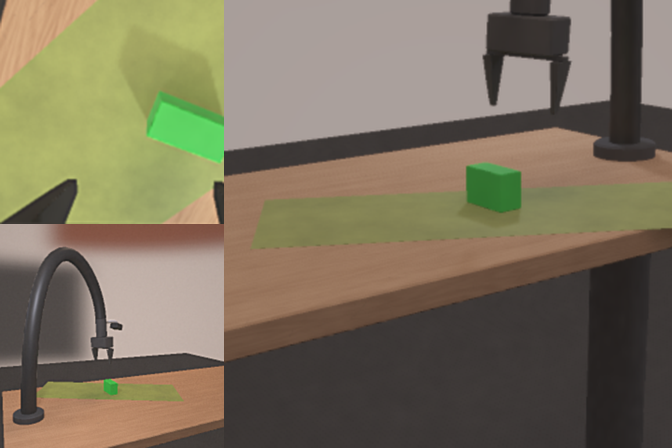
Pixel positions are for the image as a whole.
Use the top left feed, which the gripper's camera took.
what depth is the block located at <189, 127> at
~203 millimeters

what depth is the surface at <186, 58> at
~235 millimeters

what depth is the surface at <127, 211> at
~279 millimeters

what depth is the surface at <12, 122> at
~272 millimeters

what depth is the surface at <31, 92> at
~263 millimeters

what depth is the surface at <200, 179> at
~259 millimeters

